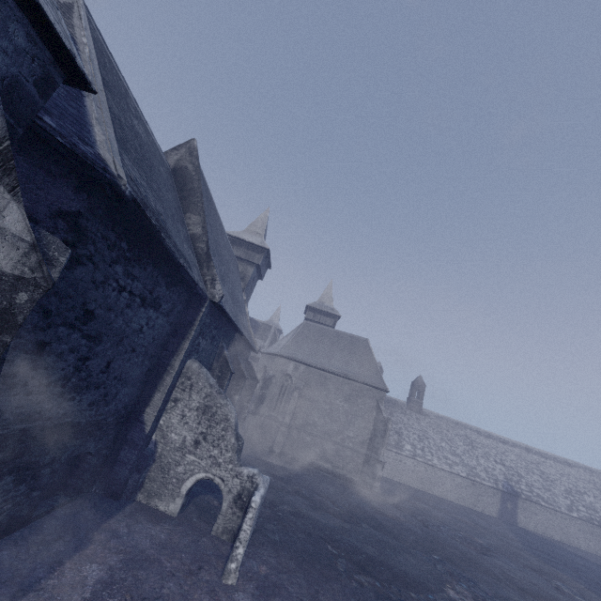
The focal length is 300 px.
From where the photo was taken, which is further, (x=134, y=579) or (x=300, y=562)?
(x=300, y=562)

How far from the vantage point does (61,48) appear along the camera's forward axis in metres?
3.72

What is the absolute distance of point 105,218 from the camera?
237 inches

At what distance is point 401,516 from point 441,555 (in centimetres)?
462

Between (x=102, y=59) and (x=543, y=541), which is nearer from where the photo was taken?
(x=102, y=59)

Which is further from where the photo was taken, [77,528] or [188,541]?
[188,541]

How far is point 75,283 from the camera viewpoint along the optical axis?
5.83 metres

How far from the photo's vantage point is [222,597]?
683 centimetres

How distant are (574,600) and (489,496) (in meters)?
20.5

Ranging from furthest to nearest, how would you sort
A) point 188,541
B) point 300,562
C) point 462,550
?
1. point 462,550
2. point 300,562
3. point 188,541

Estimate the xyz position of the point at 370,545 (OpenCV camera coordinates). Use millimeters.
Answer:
(2994, 10468, 12859)

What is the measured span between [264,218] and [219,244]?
1299 centimetres

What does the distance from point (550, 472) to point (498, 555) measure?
28.1m

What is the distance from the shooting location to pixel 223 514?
9.47m

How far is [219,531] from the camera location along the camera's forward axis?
30.6 feet

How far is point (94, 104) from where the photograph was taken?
6031 millimetres

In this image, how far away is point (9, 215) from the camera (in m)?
3.43

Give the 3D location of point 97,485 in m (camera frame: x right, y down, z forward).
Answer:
(-6.33, 5.74, 9.35)

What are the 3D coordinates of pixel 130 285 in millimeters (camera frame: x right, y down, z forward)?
(-4241, -386, 7477)

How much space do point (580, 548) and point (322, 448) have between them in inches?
1278

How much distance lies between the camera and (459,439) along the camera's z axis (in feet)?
126

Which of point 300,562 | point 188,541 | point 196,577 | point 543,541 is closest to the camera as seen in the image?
point 196,577

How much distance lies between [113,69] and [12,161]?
7.22 m
